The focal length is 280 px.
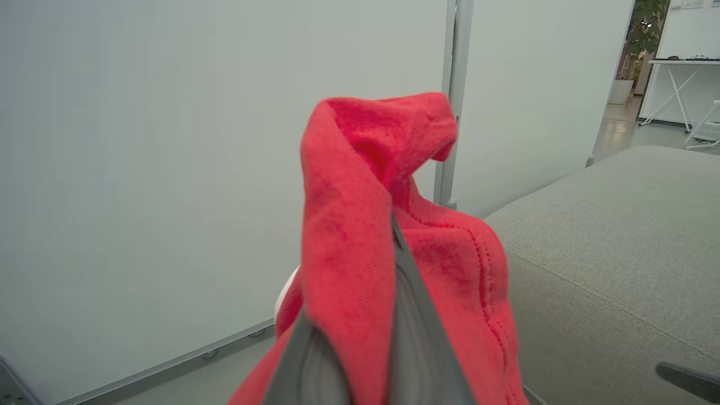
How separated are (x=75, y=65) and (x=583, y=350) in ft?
2.595

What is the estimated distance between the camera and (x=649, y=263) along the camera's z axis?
38.1 cm

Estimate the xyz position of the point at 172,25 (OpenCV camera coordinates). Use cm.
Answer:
(-26.9, -24.0, 37.8)

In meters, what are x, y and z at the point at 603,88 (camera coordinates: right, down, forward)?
(1.025, -0.443, 1.123)

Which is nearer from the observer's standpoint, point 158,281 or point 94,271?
point 94,271

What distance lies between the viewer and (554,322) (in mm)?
398

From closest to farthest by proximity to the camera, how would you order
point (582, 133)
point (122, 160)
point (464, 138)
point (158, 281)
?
point (122, 160)
point (158, 281)
point (464, 138)
point (582, 133)

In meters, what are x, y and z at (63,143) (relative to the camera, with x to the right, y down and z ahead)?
(-0.419, -0.069, 0.363)

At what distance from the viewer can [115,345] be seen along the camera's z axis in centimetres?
49.3

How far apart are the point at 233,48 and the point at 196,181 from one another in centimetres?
23.1

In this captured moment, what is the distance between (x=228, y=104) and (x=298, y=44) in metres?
0.162

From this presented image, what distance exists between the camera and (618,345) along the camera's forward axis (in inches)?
13.31

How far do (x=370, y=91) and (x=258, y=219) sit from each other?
35.5cm

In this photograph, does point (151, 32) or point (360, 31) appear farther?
point (360, 31)

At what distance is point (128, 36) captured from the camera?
0.358 m

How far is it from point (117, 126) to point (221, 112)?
14.6 cm

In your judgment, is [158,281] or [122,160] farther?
[158,281]

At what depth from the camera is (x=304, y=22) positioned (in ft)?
1.542

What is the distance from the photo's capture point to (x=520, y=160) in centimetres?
98.2

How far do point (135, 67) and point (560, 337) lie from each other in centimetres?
72.9

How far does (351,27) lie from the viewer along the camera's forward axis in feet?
1.697

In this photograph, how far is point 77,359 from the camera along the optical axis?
1.523ft

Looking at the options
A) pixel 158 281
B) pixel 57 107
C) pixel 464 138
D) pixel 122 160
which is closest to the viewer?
pixel 57 107
